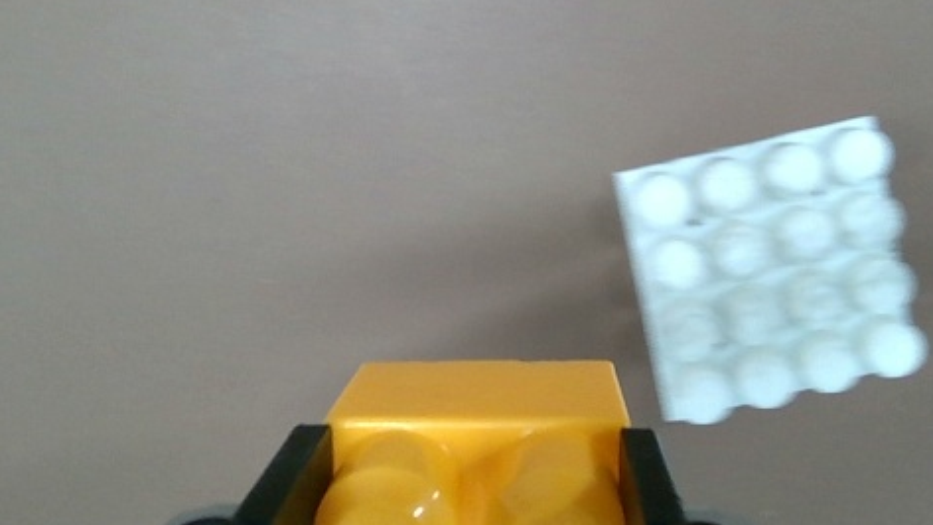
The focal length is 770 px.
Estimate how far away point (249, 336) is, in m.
0.367
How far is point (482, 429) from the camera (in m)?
0.147
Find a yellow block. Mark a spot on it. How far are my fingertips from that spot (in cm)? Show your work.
Where the fingertips would meet: at (475, 463), depth: about 16.4 cm
Yellow block: at (466, 460), depth: about 14.7 cm
Ahead = object depth - fingertip depth = 14.7 - 16.4 = -1.7 cm
Right of the fingertips: about -0.1 cm
Down from the fingertips: about -0.7 cm
Straight-line distance = sqrt(ahead^2 + right^2 + down^2) = sqrt((-1.7)^2 + (-0.1)^2 + (-0.7)^2) = 1.8 cm
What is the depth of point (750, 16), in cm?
36.6
